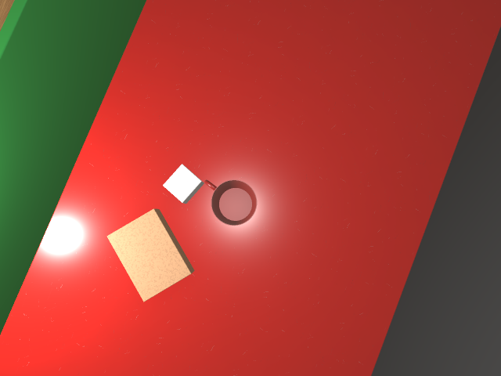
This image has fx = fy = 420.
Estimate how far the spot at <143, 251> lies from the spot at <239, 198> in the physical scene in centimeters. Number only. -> 25.2
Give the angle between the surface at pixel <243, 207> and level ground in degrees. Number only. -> 0
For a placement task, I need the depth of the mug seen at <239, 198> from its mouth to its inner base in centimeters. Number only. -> 10.9
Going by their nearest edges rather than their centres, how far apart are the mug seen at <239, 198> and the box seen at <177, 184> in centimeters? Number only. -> 0.7
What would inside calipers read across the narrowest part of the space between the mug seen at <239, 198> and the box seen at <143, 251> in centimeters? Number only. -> 11.6
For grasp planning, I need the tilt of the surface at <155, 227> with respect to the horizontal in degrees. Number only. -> 0
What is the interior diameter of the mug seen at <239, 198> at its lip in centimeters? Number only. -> 9.6
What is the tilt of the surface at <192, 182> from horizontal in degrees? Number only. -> 0
